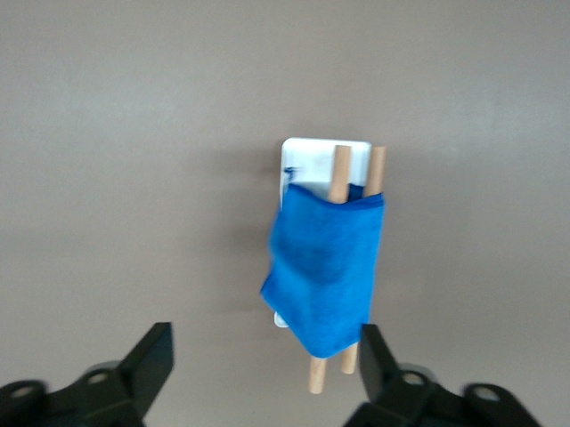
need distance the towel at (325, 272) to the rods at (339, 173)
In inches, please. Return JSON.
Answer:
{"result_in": 3.5}
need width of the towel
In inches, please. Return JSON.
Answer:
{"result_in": 4.3}
